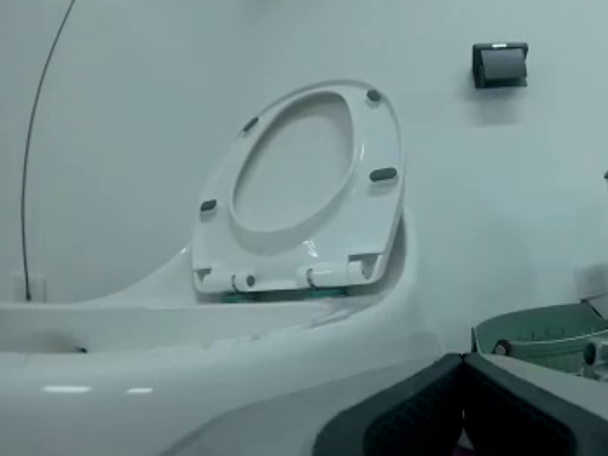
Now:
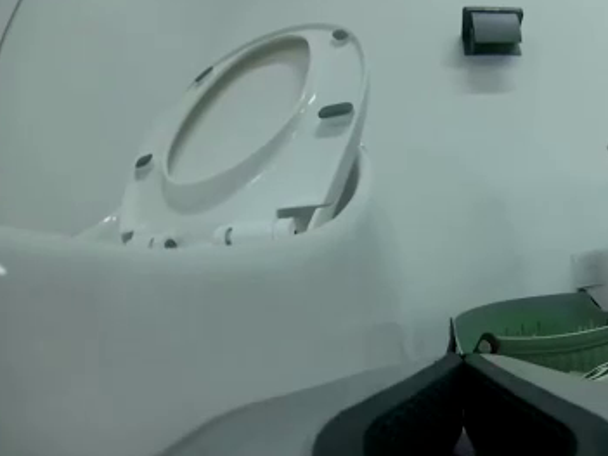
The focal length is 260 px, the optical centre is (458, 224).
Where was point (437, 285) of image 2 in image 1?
[457, 298]
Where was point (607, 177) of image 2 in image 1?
[604, 200]
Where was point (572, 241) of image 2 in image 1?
[576, 257]
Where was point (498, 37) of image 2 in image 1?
[505, 73]
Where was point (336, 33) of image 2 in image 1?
[370, 94]
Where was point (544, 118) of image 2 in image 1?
[549, 145]
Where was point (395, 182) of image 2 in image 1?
[418, 209]
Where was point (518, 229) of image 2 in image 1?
[528, 248]
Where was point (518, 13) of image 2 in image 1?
[523, 47]
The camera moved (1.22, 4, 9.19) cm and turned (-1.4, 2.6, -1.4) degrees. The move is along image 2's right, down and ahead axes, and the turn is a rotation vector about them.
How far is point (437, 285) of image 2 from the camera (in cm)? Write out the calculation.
Match in image 1: (457, 298)
Lens distortion: small
Corrected for the turn = (457, 298) rotated by (1.4, -2.6, 1.4) degrees = (444, 291)
Parallax in x = 444 − 437 = 7 px, too small to triangulate
Estimated depth ≈ 60.7 cm
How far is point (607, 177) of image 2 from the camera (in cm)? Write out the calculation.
Match in image 1: (604, 200)
Lens distortion: too large to triangulate
Estimated depth ≈ 67.3 cm
